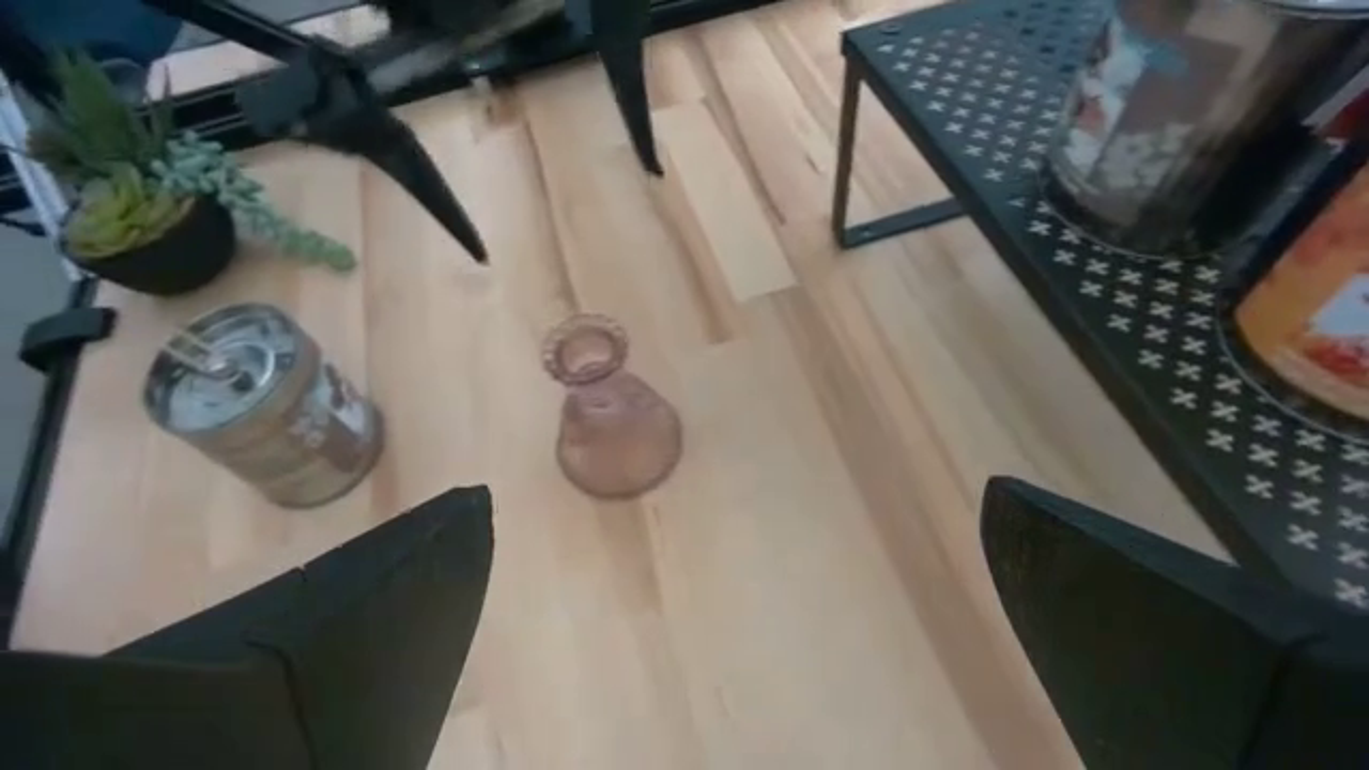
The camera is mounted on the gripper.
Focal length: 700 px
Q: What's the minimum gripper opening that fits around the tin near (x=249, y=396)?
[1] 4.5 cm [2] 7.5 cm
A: 2
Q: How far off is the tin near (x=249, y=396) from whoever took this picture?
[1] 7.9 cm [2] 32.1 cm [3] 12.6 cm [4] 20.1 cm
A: 2
